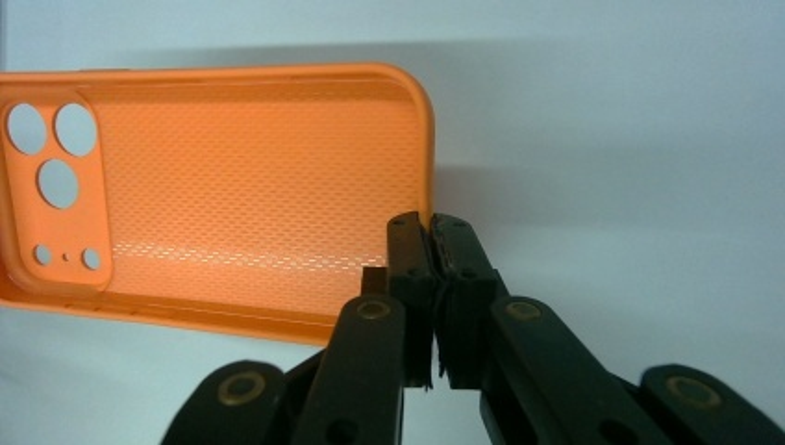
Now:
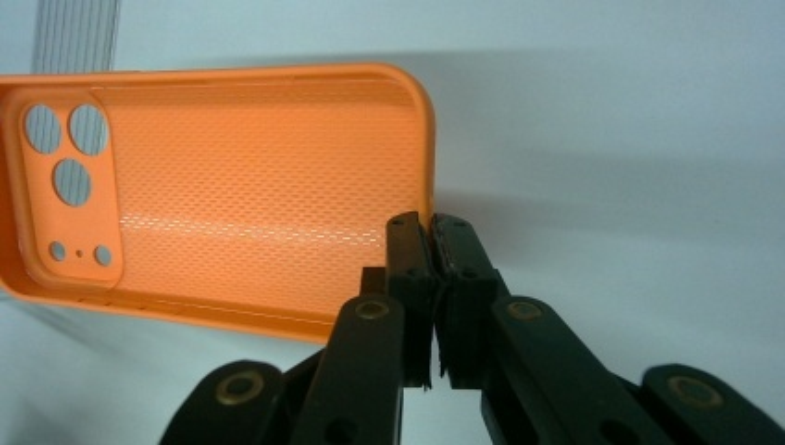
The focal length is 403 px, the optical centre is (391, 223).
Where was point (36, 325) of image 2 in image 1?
out of view
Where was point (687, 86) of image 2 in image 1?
[574, 101]
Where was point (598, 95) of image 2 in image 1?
[496, 110]
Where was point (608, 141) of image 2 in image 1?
[506, 155]
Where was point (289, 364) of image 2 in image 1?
hidden
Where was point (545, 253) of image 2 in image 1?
hidden
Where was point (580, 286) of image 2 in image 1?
hidden
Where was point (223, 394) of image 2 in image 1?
on the gripper
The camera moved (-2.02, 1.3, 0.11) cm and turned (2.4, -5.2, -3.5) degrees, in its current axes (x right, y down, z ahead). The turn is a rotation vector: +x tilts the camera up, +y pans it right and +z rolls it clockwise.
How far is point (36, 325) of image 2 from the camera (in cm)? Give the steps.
Match in image 1: out of view, so can't triangulate
Estimated depth ≈ 30.3 cm
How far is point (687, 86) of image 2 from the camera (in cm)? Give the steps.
Match in image 1: (574, 101)
Lens distortion: small
With the camera's turn undone = (574, 101) rotated by (-2.4, 5.2, 3.5) degrees = (625, 127)
Shift in x = 625 − 687 = -62 px
Pixels from centre = 625 − 391 = 234 px
Depth = (focal length × move right − pixels from centre × move ahead) / shift = (403 × (-2.02) − 234 × 0.11) / (-62) = (-814.06 − 25.74) / (-62) = -839.8 / (-62) = 13.5 cm
